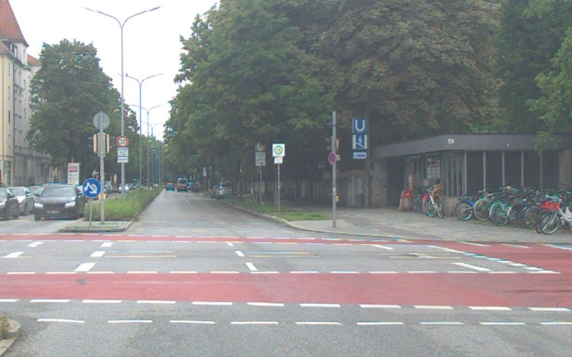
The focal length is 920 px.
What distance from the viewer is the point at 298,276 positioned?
14.9 metres

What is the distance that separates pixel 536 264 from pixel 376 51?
3074cm

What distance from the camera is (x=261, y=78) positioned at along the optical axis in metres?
47.6

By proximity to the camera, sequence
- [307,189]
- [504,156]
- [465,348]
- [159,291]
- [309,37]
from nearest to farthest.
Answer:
[465,348] < [159,291] < [504,156] < [309,37] < [307,189]

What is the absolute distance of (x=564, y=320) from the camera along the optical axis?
1071cm

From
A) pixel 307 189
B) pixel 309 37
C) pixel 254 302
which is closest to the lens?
pixel 254 302

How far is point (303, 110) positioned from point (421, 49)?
8.70 metres

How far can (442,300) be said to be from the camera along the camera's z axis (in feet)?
40.2

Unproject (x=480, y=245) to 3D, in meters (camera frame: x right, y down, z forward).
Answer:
(4.76, 1.58, 23.30)

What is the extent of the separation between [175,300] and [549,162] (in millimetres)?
28614

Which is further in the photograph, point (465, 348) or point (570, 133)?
point (570, 133)

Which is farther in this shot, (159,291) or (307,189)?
(307,189)

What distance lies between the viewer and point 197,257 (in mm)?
18530

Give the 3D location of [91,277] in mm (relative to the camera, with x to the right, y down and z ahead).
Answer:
(-3147, 1530, 14729)

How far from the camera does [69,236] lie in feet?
81.4

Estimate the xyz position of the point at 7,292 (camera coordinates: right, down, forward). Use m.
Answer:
(-3.84, 1.50, 12.47)

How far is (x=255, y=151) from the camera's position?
5421 cm

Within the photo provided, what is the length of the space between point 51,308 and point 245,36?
36919 mm

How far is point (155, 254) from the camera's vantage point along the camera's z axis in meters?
19.2

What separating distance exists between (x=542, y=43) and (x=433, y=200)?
7.76 meters

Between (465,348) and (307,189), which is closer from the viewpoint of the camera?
(465,348)

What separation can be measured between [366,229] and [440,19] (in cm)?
2270

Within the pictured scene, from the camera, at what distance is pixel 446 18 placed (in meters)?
48.0
